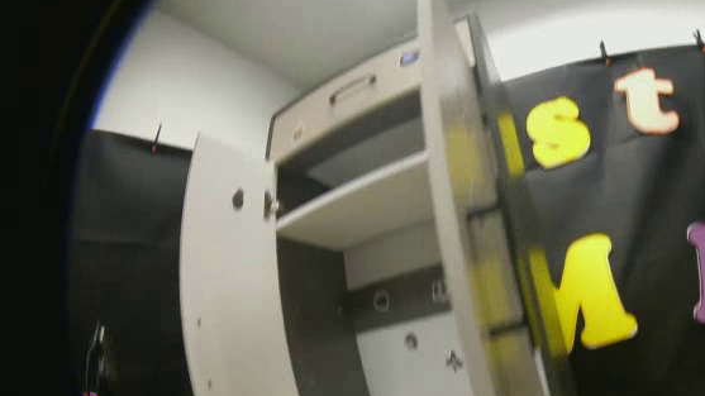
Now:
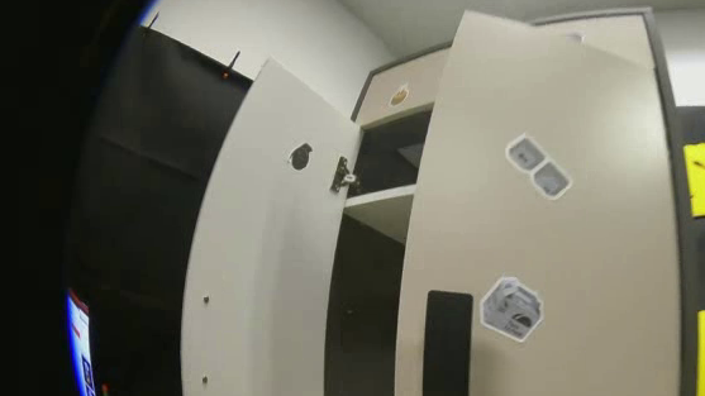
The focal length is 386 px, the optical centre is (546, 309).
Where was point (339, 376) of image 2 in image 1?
[306, 359]
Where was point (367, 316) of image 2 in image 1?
[314, 308]
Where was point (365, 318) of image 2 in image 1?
[312, 309]
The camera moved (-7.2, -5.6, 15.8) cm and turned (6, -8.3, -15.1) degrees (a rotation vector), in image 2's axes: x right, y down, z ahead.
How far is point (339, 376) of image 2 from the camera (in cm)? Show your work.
Same point in image 1: (306, 359)
Lens distortion: too large to triangulate
Estimated depth ≈ 55.2 cm
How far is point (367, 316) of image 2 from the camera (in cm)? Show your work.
Same point in image 1: (314, 308)
Lens distortion: too large to triangulate
Estimated depth ≈ 62.3 cm
